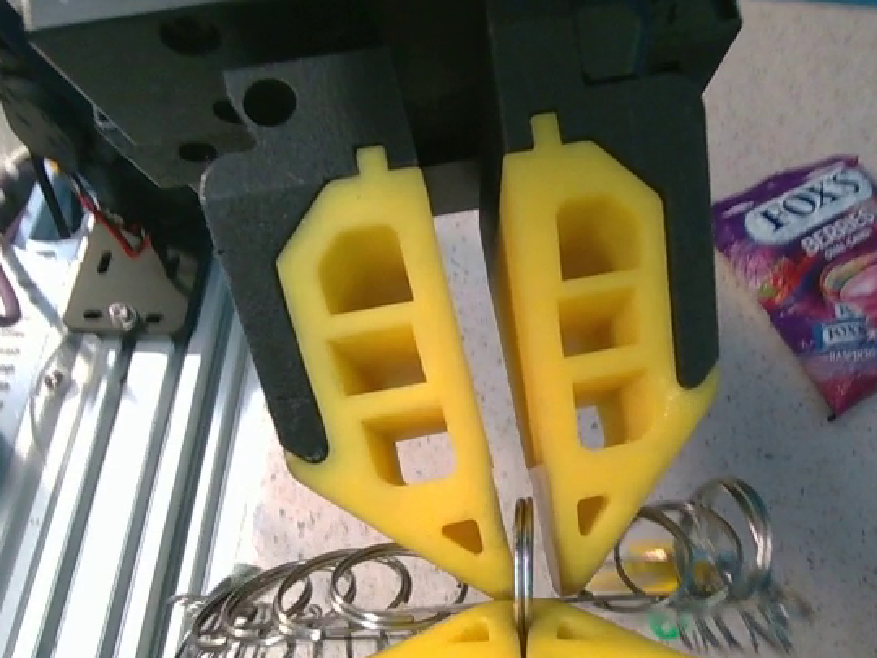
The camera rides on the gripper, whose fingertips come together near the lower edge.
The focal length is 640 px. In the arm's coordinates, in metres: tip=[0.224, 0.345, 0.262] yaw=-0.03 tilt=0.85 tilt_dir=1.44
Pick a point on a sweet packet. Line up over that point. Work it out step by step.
Sweet packet: at (864, 301)
Where the gripper would land: (472, 648)
Error right in the image ≈ 0.234 m
Error up in the image ≈ 0.195 m
Image right, in the arm's axes = (cos(yaw), sin(yaw)) = (cos(-0.03), sin(-0.03)) = (1.000, -0.030)
Image up, in the arm's axes = (-sin(yaw), cos(yaw)) = (0.030, 1.000)
Move = error right × image right + error up × image up = 0.234 × (1.000, -0.030) + 0.195 × (0.030, 1.000) = (0.240, 0.188) m
New position = tip + move = (0.224, 0.345) + (0.240, 0.188) = (0.464, 0.533) m
Length of the move = √(0.240² + 0.188²) = 0.305 m
Already lined up (within 0.02 m)? 0.305 ≥ 0.02, so no
